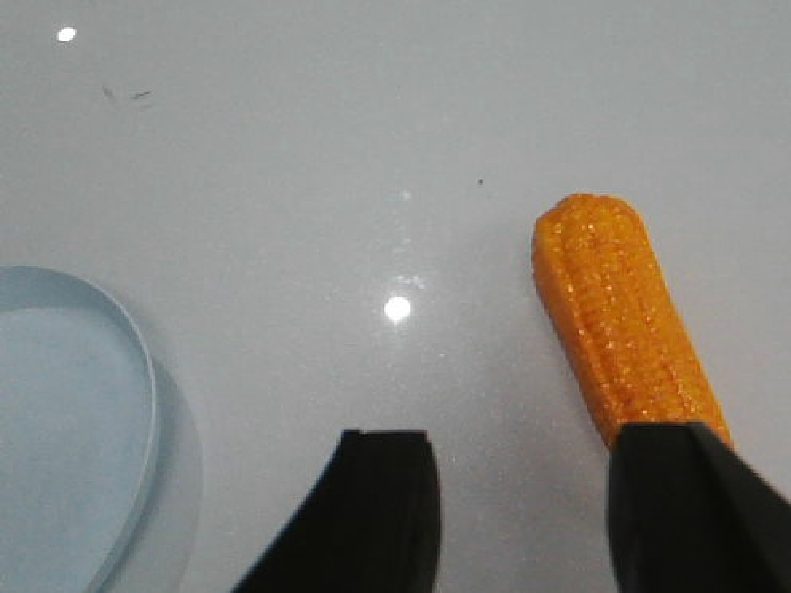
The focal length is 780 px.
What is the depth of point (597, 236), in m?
0.29
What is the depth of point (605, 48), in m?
0.40
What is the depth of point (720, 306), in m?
0.32
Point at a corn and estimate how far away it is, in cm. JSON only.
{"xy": [603, 294], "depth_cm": 27.8}
